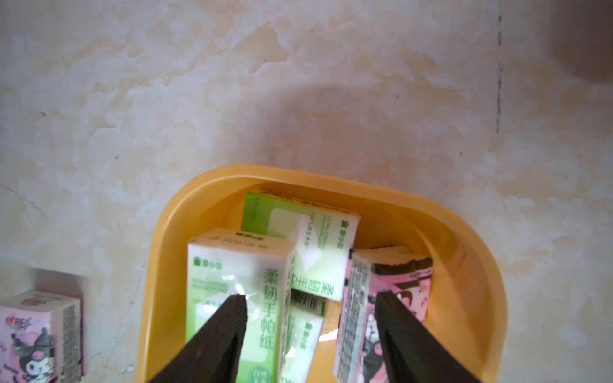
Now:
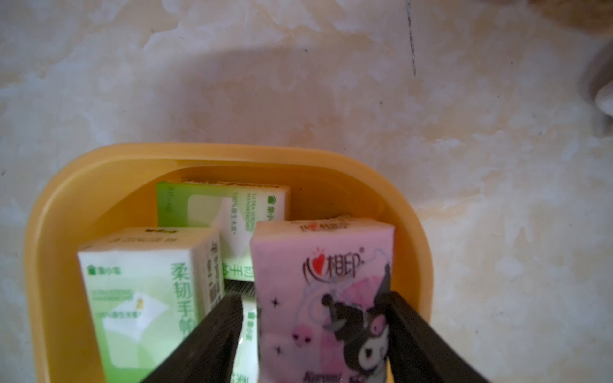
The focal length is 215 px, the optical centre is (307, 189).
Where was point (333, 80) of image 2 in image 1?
[418, 126]
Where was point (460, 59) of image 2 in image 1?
[544, 126]
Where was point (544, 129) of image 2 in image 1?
out of view
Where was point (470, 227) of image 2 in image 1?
[534, 286]
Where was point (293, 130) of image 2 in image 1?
[373, 164]
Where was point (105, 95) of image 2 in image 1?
[214, 107]
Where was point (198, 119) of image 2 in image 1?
[288, 140]
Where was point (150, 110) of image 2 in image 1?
[249, 126]
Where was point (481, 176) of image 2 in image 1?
[552, 239]
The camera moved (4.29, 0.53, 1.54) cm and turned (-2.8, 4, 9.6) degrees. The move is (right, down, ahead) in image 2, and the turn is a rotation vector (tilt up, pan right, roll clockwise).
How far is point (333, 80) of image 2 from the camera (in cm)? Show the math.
Same point in image 1: (418, 126)
Lens distortion: small, but non-square pixels can throw off triangulation
Estimated depth ~ 14.1 cm
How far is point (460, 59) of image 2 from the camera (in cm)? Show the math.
Same point in image 1: (544, 126)
Lens distortion: small, but non-square pixels can throw off triangulation
Estimated depth ~ 13.7 cm
